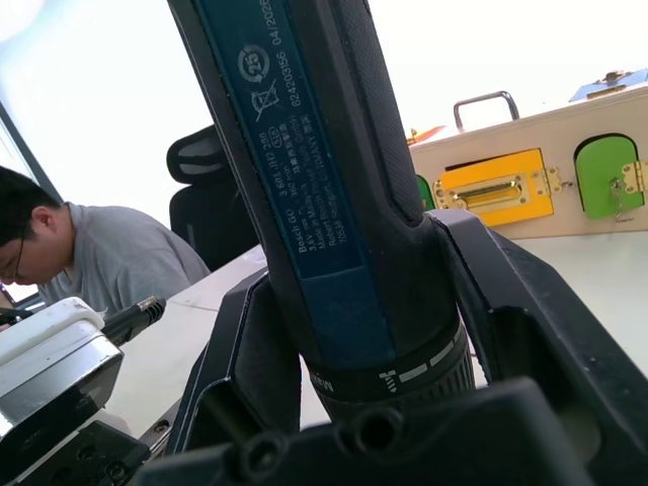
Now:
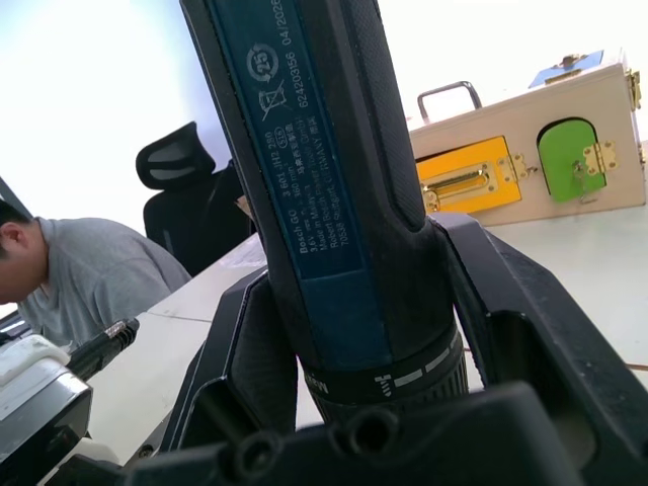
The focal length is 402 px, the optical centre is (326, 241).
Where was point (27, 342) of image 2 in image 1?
[69, 303]
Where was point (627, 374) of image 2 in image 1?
on the gripper
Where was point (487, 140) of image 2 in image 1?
[522, 151]
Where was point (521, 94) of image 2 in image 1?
[560, 108]
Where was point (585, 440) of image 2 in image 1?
on the gripper
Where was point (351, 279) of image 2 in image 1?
moved
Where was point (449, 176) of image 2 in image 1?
[480, 186]
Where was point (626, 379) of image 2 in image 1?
on the gripper
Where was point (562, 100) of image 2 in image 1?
[603, 115]
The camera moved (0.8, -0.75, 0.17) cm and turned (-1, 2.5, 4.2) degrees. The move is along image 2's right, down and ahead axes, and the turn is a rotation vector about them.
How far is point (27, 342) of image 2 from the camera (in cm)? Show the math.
Match in image 1: (69, 303)
Lens distortion: small
Without the rotation = (69, 303) rotated by (1, -2.5, -4.2) degrees = (50, 317)
Parallax in y = 317 - 342 = -25 px
Pixels from centre = 317 - 241 = 76 px
Depth = (focal length * move down - pixels from centre * move ahead) / parallax = (402 * (-0.75) - 76 * 0.17) / (-25) = (-301.5 - 12.92) / (-25) = -314.42 / (-25) = 12.6 cm
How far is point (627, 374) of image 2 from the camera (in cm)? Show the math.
Match in image 1: it moves with the camera, so can't triangulate
Depth: about 6.4 cm
